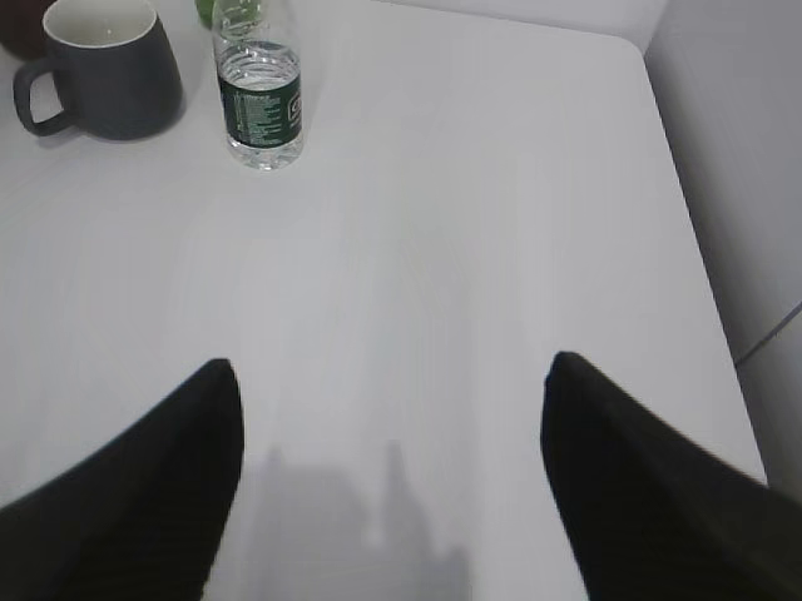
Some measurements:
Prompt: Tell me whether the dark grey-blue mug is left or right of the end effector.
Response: left

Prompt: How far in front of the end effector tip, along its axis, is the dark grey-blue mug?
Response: 12.7 inches

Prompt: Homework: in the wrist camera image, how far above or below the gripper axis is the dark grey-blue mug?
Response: 1.4 inches up

